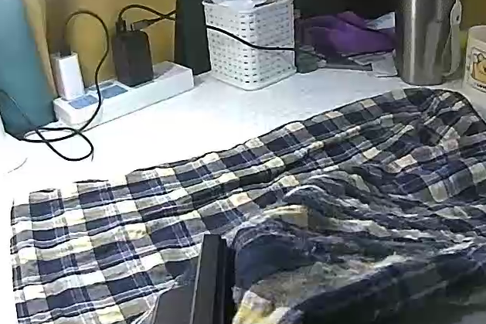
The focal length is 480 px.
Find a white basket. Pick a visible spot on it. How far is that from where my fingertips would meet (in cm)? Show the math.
Where the fingertips would meet: at (235, 252), depth ≈ 13.1 cm
White basket: at (236, 63), depth ≈ 64.3 cm
Forward = object depth - fingertip depth = 64.3 - 13.1 = 51.2 cm
Right of the fingertips ≈ 0.1 cm
Down from the fingertips ≈ -12.4 cm
Total distance = sqrt(forward^2 + right^2 + down^2) = sqrt(51.2^2 + 0.1^2 + (-12.4)^2) = 52.7 cm
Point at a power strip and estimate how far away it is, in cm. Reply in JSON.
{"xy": [171, 80], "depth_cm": 63.9}
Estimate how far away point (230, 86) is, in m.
0.666
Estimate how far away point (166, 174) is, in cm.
46.3
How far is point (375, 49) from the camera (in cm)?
69.6
